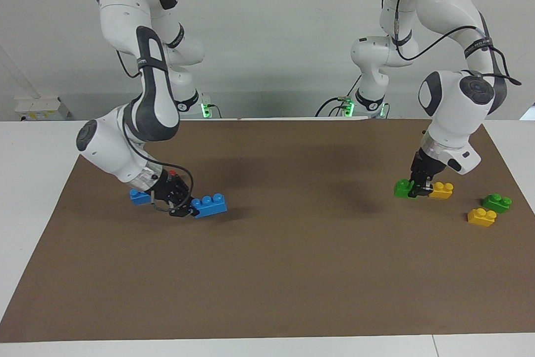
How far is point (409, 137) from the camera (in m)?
1.196
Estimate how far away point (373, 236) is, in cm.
95.3
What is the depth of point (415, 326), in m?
0.797
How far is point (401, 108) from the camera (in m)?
2.061
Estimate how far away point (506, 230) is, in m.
0.975
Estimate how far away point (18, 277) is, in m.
0.860
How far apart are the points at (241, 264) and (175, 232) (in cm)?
23.6
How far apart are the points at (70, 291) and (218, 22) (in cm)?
133.6
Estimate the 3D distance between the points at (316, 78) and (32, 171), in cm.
145.8
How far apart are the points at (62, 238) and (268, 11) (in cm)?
131.4
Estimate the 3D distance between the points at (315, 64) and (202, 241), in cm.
127.5
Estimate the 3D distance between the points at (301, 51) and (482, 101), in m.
1.268
